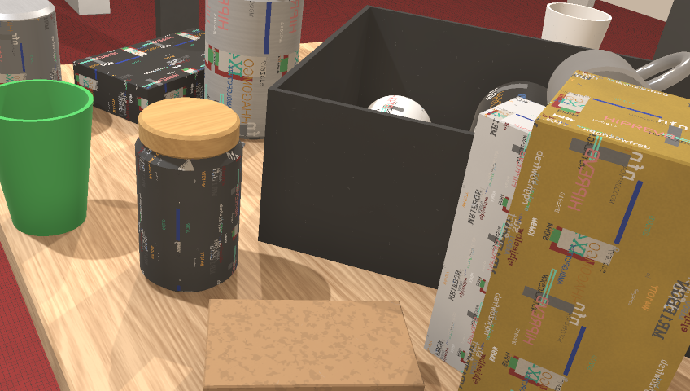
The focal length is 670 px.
Between the spot at x=507, y=375 and the box at x=308, y=346, which is at greater depth? Reply in plain English.
Answer:
The box at x=308, y=346 is farther.
what is distance of the cup at x=45, y=154 to the camera
Reply in plain English.
Answer:
Around 0.431 meters.
How far does the camera sit from the jar at x=188, y=193? Reply in plain English.
Answer:
Estimated at 0.391 meters.
If I'm looking through this camera, how far away is the spot at x=169, y=15? Reply in plain English.
Answer:
Around 2.643 meters.
How far does the spot at x=83, y=155 lie from the point of view of this shot? Reply in plain English.
Answer:
It's about 0.456 meters away.
Please report the distance between the lens and the spot at x=271, y=30. Reply in plain English.
Answer:
0.585 meters, roughly.
How far off is the spot at x=305, y=44 from whoever took this picture? Reply in plain English.
Answer:
Roughly 0.912 meters.
